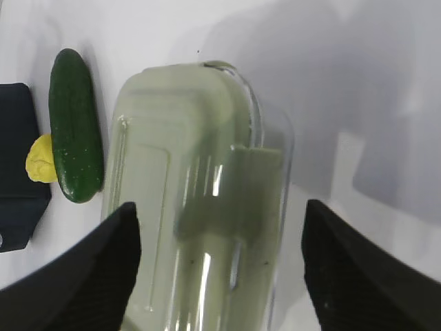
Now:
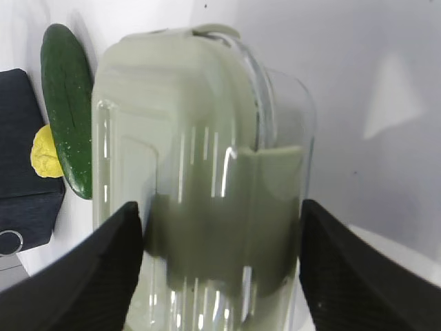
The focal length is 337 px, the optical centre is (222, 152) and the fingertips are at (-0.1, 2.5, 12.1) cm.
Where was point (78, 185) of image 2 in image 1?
[69, 188]
